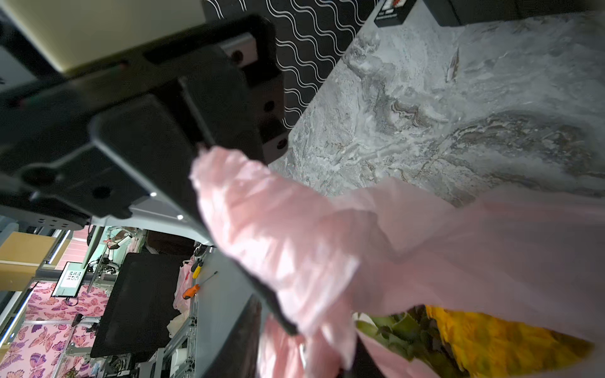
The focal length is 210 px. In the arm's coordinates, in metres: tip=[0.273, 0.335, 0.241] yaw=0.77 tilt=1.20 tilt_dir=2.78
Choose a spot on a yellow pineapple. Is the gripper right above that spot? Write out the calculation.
Yellow pineapple: pixel (491, 343)
Spot straight below the gripper: (430, 314)
Error right in the image ≈ 0.037 m
Error up in the image ≈ -0.018 m
Image right, in the arm's axes = (cos(yaw), sin(yaw)) = (cos(0.77), sin(0.77)) = (0.718, 0.696)
Image up, in the arm's axes = (-sin(yaw), cos(yaw)) = (-0.696, 0.718)
Move = error right × image right + error up × image up = 0.037 × (0.718, 0.696) + (-0.018) × (-0.696, 0.718) = (0.039, 0.013) m
Goal = tip + move = (0.273, 0.335) + (0.039, 0.013) = (0.312, 0.348) m
Distance to move = √(0.039² + 0.013²) = 0.041 m
Lined up (within 0.02 m)? 0.041 ≥ 0.02, so no
